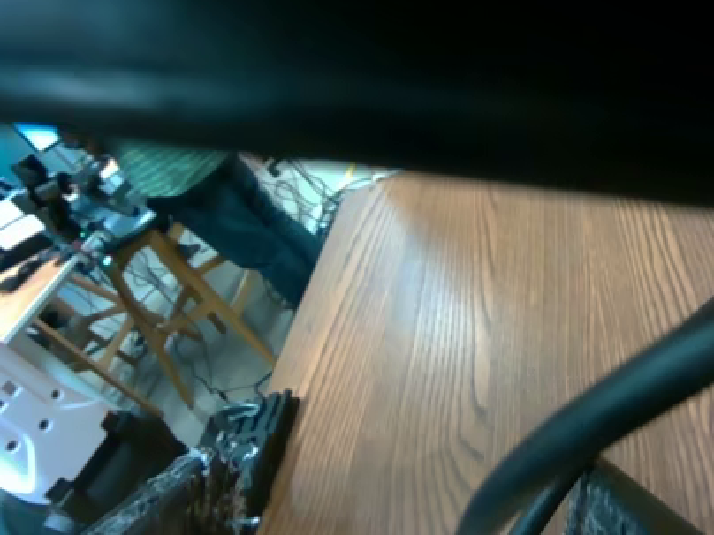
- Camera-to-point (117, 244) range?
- 188.3 cm
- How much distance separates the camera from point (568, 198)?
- 56.0 cm
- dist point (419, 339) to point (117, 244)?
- 158.0 cm
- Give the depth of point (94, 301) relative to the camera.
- 278.9 cm
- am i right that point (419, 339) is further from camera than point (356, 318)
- no
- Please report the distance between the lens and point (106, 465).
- 37.6 cm
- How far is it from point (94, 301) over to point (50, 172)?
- 120.1 cm
